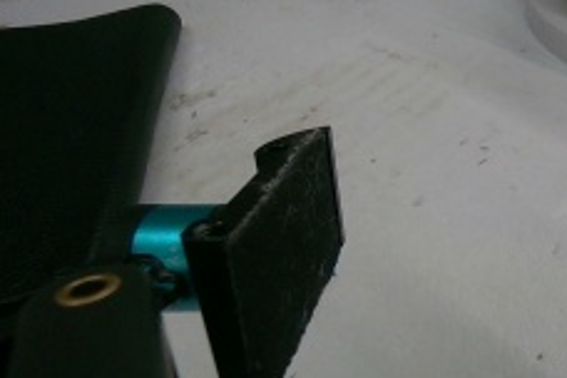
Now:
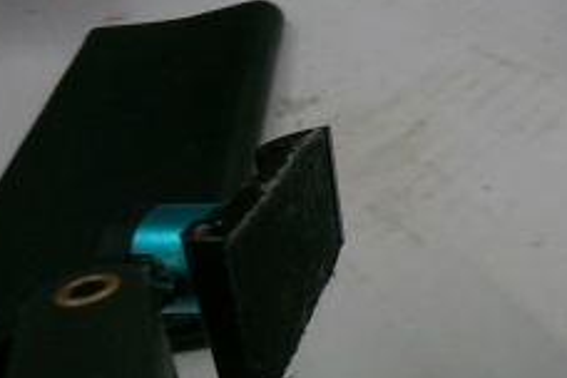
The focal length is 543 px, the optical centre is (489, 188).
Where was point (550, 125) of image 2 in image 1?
[434, 106]
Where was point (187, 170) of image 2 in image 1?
[75, 155]
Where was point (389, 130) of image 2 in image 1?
[283, 117]
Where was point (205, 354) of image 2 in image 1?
hidden
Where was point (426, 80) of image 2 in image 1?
[320, 73]
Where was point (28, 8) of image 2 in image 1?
out of view
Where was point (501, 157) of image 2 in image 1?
[387, 135]
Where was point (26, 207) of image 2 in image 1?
out of view
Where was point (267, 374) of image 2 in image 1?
on the gripper
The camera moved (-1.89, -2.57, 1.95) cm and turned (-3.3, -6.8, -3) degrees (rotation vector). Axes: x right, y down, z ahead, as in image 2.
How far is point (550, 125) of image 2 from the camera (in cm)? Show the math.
Match in image 1: (434, 106)
Lens distortion: small
Corrected for the turn = (434, 106) rotated by (3.3, 6.8, 3) degrees = (504, 73)
Shift in y = 73 − 125 = -52 px
Pixels from centre = 73 − 188 = -115 px
Depth = (focal length × move down − pixels from centre × move ahead) / shift = (543 × (-2.57) − (-115) × 1.95) / (-52) = (-1395.51 − (-224.25)) / (-52) = -1171.26 / (-52) = 22.5 cm
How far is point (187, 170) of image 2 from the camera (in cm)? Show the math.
Match in image 1: (75, 155)
Lens distortion: small
Corrected for the turn = (75, 155) rotated by (3.3, 6.8, 3) degrees = (170, 109)
Shift in y = 109 − 170 = -61 px
Pixels from centre = 109 − 188 = -79 px
Depth = (focal length × move down − pixels from centre × move ahead) / shift = (543 × (-2.57) − (-79) × 1.95) / (-61) = (-1395.51 − (-154.05)) / (-61) = -1241.46 / (-61) = 20.4 cm
